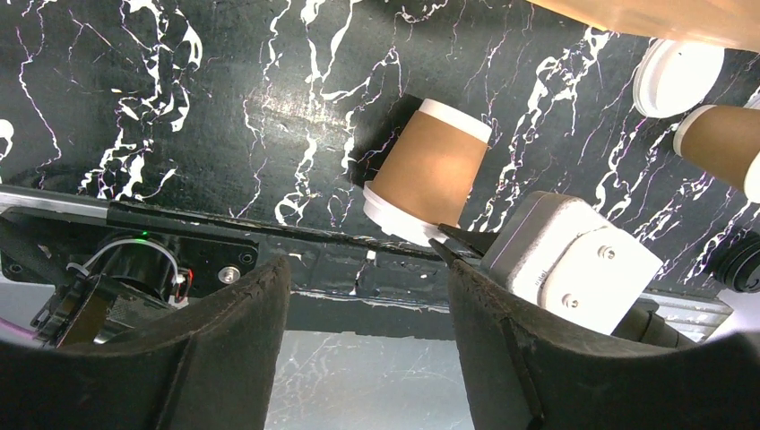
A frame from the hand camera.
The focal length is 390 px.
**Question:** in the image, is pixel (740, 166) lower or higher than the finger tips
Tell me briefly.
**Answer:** Pixel (740, 166) is higher in the image.

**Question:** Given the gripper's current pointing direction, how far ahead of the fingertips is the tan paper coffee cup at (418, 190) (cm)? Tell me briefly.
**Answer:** 12.7 cm from the fingertips.

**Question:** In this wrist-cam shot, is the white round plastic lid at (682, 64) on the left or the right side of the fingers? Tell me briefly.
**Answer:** right

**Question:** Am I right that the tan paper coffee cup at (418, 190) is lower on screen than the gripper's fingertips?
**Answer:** No.

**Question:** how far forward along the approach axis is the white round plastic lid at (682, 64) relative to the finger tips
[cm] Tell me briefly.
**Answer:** Roughly 26.7 cm ahead of the tips.

